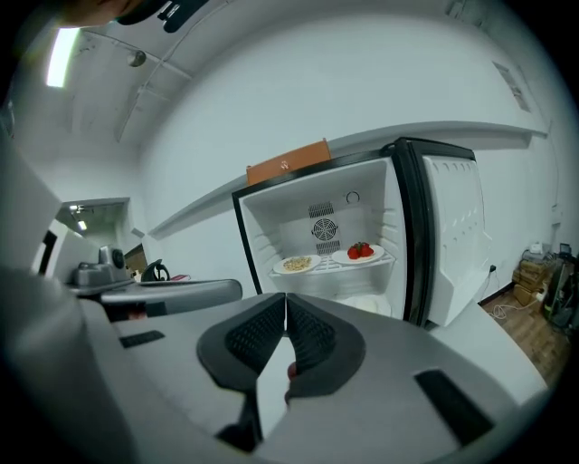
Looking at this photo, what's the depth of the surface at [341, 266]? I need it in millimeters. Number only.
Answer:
343
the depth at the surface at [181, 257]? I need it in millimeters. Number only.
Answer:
1469
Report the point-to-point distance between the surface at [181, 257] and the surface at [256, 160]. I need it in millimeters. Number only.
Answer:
1579
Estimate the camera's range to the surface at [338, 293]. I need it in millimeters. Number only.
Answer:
478
